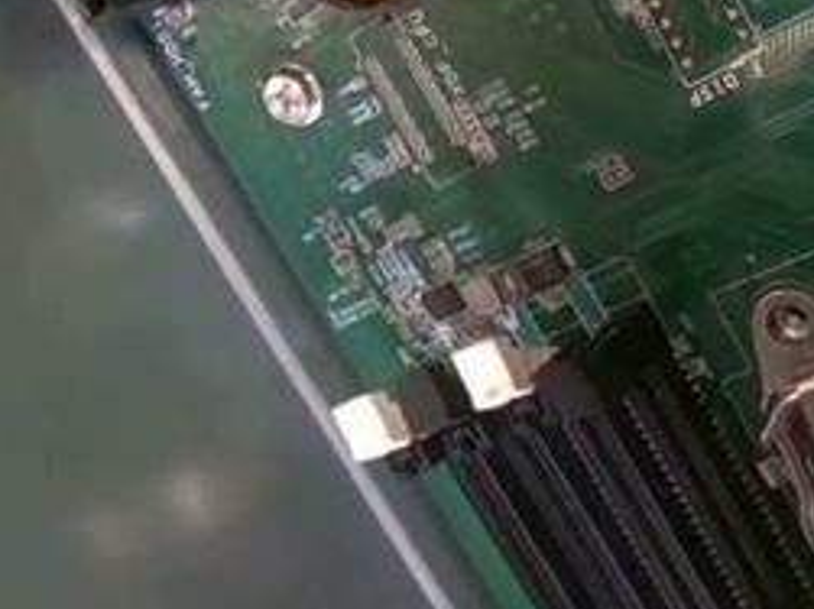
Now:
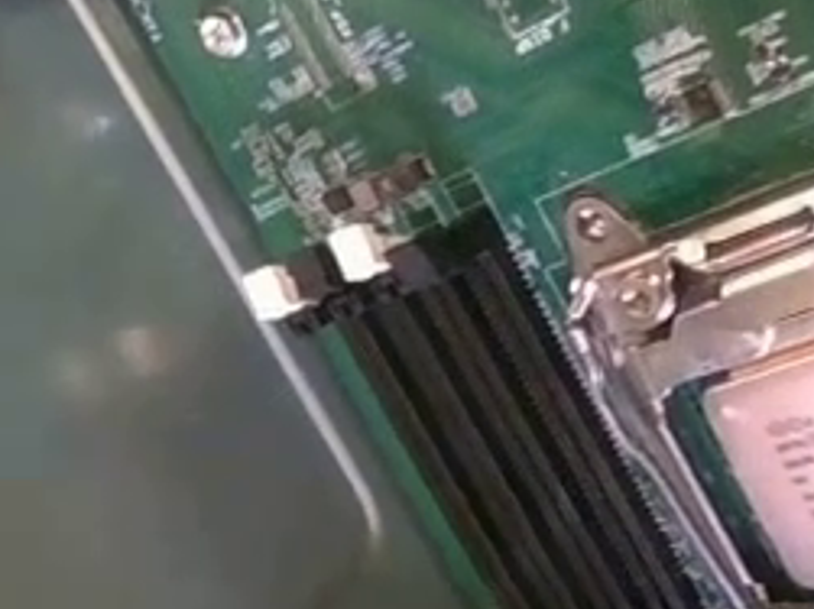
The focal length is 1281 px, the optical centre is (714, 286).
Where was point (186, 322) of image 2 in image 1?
[245, 460]
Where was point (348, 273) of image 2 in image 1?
[478, 401]
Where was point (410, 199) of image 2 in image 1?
[541, 297]
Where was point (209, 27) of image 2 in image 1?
[274, 89]
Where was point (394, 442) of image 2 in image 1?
[511, 597]
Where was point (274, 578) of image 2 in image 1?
out of view
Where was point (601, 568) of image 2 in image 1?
out of view
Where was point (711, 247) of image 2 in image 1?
out of view
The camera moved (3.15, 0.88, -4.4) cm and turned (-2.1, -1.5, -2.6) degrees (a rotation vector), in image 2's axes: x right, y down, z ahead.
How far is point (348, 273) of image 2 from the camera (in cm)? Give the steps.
Match in image 1: (478, 401)
Lens distortion: small
Corrected for the turn = (478, 401) rotated by (2.1, 1.5, 2.6) degrees = (509, 343)
Disparity in x = 509 - 348 = 161 px
Pixels from centre = 509 - 714 = -205 px
Depth = (focal length * move right - pixels from centre * move ahead) / disparity = (1281 * 3.15 - (-205) * (-4.4)) / 161 = (4035.15 - 902) / 161 = 3133.15 / 161 = 19.5 cm
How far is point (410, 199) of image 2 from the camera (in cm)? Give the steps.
Match in image 1: (541, 297)
Lens distortion: small
Corrected for the turn = (541, 297) rotated by (2.1, 1.5, 2.6) degrees = (576, 243)
Disparity in x = 576 - 410 = 166 px
Pixels from centre = 576 - 714 = -138 px
Depth = (focal length * move right - pixels from centre * move ahead) / disparity = (1281 * 3.15 - (-138) * (-4.4)) / 166 = (4035.15 - 607.2) / 166 = 3427.95 / 166 = 20.7 cm
